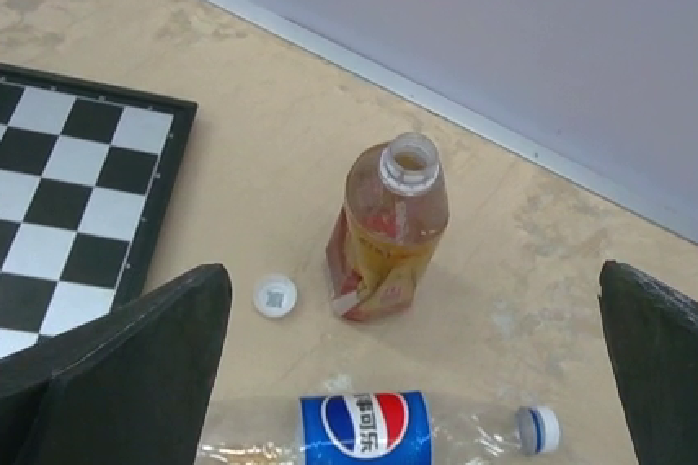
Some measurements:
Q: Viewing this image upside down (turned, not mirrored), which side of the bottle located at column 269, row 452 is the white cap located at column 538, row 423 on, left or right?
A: left
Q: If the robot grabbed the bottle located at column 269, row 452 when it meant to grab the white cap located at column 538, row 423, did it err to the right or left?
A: left
